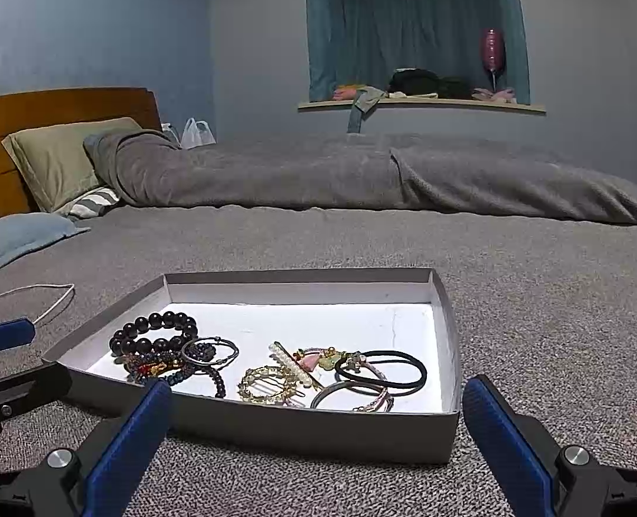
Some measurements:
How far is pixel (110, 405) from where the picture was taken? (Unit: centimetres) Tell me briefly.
19.9 centimeters, roughly.
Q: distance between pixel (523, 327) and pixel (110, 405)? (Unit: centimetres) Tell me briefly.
It's about 32.5 centimeters.
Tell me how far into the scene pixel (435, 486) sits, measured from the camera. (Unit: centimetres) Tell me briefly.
13.9 centimeters.
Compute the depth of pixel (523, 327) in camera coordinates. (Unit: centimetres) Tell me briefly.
The camera is 27.1 centimeters from pixel (523, 327).
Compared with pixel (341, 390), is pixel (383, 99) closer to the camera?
no
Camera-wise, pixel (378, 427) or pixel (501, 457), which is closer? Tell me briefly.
Pretty sure it's pixel (501, 457).
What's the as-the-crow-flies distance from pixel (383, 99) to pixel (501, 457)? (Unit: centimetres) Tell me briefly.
approx 237.6 centimeters
